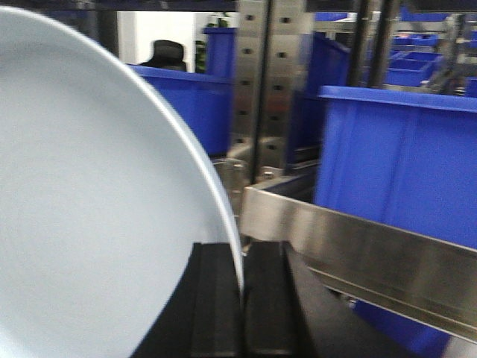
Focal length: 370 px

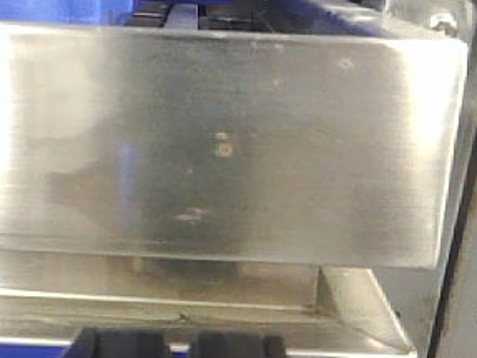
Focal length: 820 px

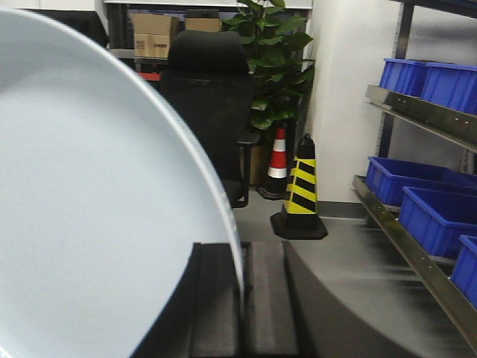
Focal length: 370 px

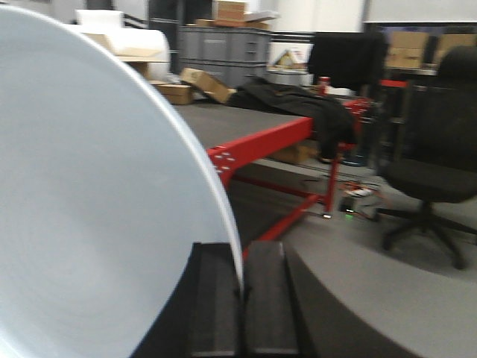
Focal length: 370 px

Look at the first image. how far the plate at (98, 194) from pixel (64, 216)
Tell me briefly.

Approximately 19 mm.

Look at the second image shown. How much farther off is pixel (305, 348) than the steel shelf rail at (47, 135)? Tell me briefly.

Estimated 39 mm.

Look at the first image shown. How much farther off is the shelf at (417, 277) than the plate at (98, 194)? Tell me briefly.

by 263 mm

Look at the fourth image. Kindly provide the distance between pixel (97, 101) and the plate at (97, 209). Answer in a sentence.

The distance is about 46 mm.

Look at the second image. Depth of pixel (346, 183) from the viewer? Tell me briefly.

Estimated at 258 mm.

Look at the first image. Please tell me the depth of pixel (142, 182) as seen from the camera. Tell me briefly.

Depth: 142 mm.

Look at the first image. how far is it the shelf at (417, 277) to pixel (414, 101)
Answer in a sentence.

The distance is about 194 mm.

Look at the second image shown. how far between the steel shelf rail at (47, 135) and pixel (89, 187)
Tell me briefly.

Around 21 mm, point to point.

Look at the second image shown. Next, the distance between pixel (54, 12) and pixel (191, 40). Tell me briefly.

Close to 58 mm.

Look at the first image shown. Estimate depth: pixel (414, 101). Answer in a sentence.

Pixel (414, 101) sits about 390 mm away.

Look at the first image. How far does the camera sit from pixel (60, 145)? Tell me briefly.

Looks like 151 mm.

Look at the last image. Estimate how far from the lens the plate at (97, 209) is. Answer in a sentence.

The camera is 154 mm from the plate at (97, 209).

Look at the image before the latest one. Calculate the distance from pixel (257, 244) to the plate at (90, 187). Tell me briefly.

Looks like 73 mm.

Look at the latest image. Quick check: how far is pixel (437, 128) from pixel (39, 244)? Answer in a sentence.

That's roughly 2584 mm.

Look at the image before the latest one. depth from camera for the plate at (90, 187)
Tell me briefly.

Looks like 143 mm.

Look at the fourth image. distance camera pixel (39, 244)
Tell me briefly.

About 161 mm.

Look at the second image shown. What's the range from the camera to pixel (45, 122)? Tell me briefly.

Approximately 244 mm.

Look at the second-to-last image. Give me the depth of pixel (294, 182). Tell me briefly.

Close to 2363 mm.

